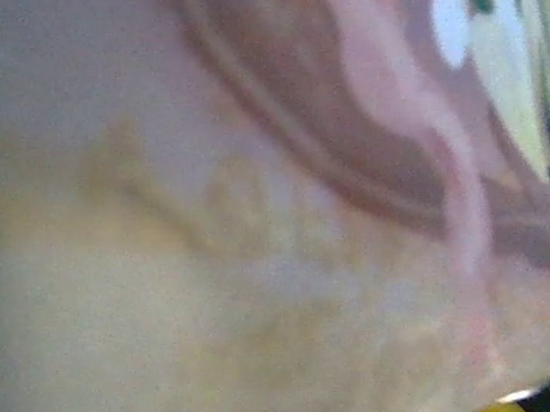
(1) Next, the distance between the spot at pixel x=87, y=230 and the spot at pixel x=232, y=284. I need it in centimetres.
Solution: 1.3 centimeters
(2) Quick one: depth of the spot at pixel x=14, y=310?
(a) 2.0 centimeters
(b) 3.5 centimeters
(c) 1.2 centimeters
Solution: b
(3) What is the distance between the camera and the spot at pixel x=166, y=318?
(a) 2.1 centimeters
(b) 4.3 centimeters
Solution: b
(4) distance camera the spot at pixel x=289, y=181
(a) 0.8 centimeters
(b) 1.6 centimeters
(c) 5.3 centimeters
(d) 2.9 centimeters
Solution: c
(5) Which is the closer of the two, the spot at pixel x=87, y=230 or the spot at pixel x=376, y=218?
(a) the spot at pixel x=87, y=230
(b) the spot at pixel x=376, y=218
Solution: a
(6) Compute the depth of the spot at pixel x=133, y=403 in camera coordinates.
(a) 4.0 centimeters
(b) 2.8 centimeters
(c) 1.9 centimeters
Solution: a
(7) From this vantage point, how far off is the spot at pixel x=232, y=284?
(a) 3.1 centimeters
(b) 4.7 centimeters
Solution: b
